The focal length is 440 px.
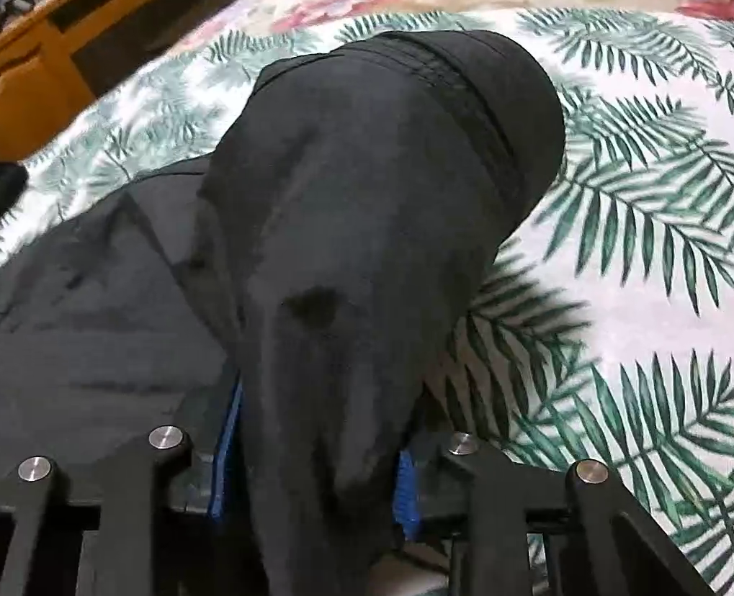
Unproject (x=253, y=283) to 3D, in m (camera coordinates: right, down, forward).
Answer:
(-0.024, -0.003, 0.092)

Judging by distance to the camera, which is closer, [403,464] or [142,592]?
[142,592]

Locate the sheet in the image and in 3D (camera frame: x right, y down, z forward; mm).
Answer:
[683, 232], at (165, -27, 186)

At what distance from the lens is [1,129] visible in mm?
802

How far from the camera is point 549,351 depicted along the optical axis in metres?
0.179

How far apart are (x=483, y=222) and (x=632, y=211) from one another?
15.2cm

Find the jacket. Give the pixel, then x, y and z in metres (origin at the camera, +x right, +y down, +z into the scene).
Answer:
(366, 224), at (0.000, -0.015, 0.090)

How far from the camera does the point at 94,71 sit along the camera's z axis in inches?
41.24

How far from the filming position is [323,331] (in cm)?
8.6

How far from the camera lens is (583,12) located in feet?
1.156

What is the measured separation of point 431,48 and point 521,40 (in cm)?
30.8

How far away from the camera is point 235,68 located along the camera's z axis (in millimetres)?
471

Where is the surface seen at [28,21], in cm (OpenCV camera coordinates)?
(-90.0, -73.0, 76.4)

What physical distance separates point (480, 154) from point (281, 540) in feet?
0.329

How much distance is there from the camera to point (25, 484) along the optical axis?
5.5 centimetres

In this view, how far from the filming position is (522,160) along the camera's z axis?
4.68 inches

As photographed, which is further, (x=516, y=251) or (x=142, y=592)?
(x=516, y=251)

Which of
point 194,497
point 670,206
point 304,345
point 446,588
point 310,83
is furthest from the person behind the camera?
point 670,206

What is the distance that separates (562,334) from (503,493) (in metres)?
0.128
